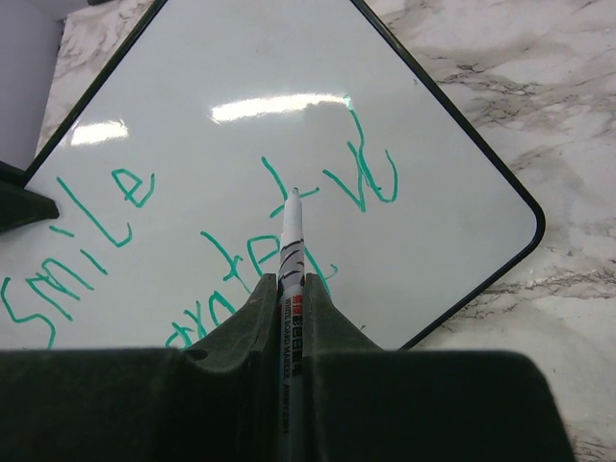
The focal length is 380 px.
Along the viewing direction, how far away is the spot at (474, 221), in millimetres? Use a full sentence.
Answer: The range from the camera to the spot at (474, 221) is 271mm.
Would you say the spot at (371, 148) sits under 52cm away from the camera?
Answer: yes
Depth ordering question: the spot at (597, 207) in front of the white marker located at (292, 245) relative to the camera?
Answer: no
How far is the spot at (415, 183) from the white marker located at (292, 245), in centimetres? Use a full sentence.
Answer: The spot at (415, 183) and the white marker located at (292, 245) are 15.3cm apart.
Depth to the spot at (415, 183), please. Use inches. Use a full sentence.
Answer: The spot at (415, 183) appears at a camera distance of 10.7in.
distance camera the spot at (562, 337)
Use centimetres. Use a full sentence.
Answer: The spot at (562, 337) appears at a camera distance of 27.6cm.
